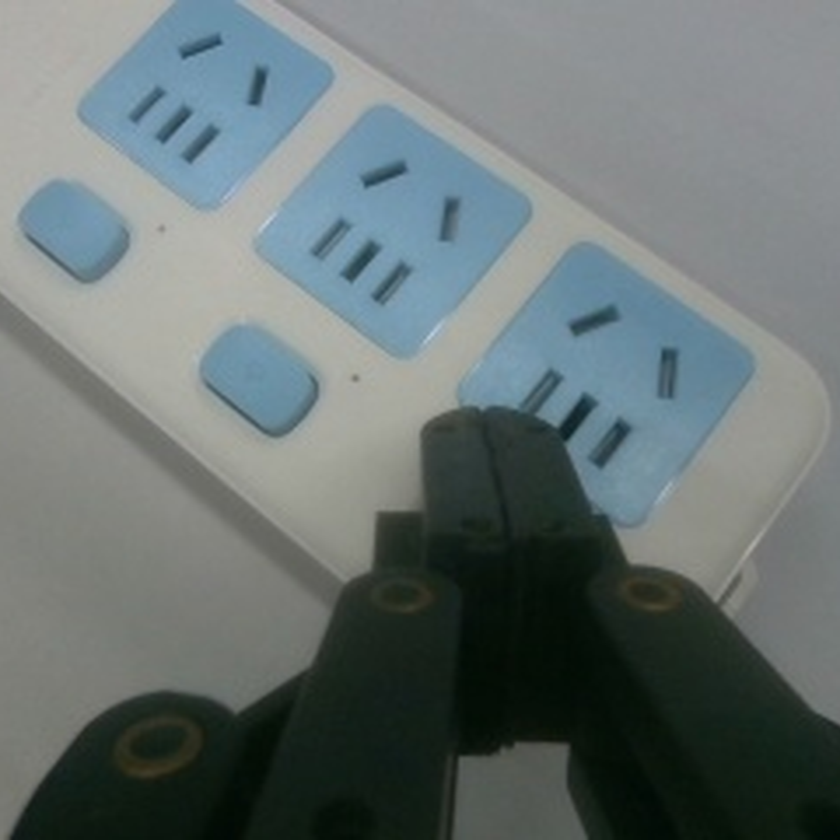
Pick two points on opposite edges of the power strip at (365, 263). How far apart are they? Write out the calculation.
Real size ~ 6.9 cm
Opposite edges: (219, 473), (462, 126)
Size in pixels = sqrt((462 - 219)**2 + (473 - 126)**2) = 424 px
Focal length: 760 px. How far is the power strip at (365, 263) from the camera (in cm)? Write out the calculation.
Distance from the camera = focal length * real size / size in pixels = 760 * 6.9 / 424 = 12.4 cm
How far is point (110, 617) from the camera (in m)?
0.140
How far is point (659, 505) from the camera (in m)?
0.110
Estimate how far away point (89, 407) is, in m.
0.149
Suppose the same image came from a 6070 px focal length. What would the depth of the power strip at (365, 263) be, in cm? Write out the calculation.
Distance from the camera = focal length * real size / size in pixels = 6070 * 6.9 / 424 = 98.8 cm
